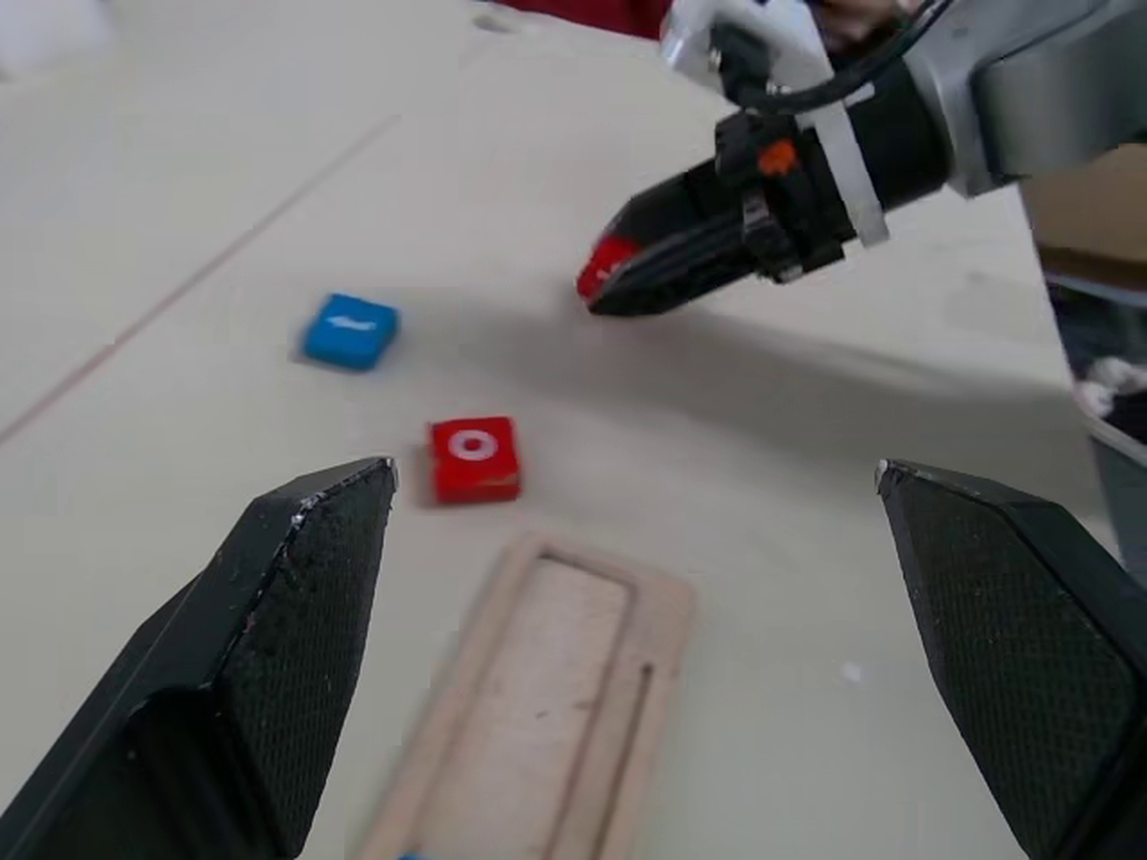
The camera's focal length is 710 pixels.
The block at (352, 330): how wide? 0.031 meters
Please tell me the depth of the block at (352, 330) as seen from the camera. 0.273 meters
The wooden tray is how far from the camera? 0.177 meters
